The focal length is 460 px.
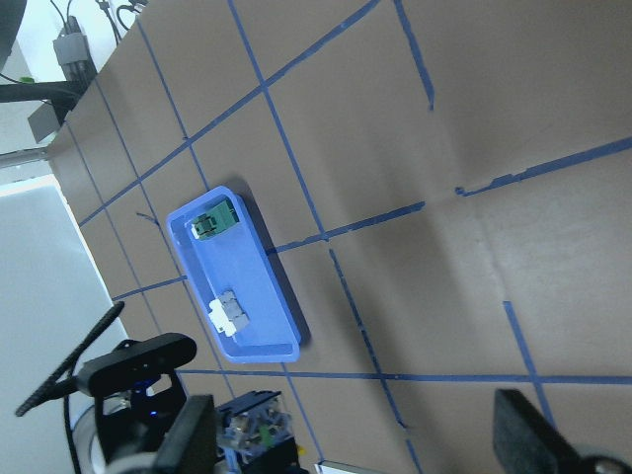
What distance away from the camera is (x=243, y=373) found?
1.00m

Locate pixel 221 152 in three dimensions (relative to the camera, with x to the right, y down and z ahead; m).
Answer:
(-0.167, -0.147, 0.797)

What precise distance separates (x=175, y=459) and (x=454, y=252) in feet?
1.62

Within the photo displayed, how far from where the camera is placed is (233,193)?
2.529 ft

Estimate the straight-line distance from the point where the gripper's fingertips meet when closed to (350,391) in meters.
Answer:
0.65

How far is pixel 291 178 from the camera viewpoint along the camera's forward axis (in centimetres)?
70.6

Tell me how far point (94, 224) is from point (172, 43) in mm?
683

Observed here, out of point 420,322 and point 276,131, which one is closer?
point 420,322

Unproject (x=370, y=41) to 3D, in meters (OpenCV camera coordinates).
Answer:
(0.062, -0.231, 0.543)

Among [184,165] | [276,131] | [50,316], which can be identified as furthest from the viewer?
[50,316]

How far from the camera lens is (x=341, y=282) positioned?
0.71m

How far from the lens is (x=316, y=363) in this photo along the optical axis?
2.682 ft

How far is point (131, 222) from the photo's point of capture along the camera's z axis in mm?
1118

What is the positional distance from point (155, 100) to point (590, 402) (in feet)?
2.77

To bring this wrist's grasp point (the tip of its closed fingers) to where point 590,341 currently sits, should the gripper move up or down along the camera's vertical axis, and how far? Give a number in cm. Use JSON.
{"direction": "down", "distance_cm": 5.3}

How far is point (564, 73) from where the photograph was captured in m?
0.42

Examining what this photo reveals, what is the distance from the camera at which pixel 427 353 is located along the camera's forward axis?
2.104ft

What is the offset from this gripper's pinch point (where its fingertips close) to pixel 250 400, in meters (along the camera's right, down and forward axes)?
(-0.069, 0.079, 0.225)

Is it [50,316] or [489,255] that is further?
[50,316]

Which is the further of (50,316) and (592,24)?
(50,316)

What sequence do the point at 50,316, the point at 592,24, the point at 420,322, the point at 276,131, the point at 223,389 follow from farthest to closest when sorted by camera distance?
the point at 50,316 > the point at 223,389 > the point at 276,131 > the point at 420,322 > the point at 592,24

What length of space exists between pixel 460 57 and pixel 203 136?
487mm

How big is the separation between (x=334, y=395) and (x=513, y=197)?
489mm

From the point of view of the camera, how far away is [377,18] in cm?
52.8

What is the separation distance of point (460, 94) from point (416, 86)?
0.05 m

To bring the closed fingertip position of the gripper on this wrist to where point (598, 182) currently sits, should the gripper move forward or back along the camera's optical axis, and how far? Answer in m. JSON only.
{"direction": "forward", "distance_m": 0.275}

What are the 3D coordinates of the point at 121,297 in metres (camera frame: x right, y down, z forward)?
(-0.565, 0.175, 1.323)
